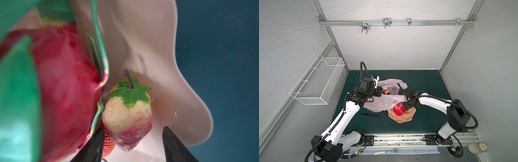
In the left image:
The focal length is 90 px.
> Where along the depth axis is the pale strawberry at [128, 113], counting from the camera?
8.3 cm
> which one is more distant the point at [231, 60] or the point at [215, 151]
the point at [215, 151]
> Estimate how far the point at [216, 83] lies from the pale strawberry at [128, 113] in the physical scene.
14.1 cm
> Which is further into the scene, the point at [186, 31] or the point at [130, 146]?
the point at [186, 31]
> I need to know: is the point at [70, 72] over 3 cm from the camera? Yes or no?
yes
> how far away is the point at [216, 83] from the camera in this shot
13.6 cm
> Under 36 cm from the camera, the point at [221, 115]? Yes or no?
yes
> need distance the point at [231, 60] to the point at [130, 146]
17.0 cm
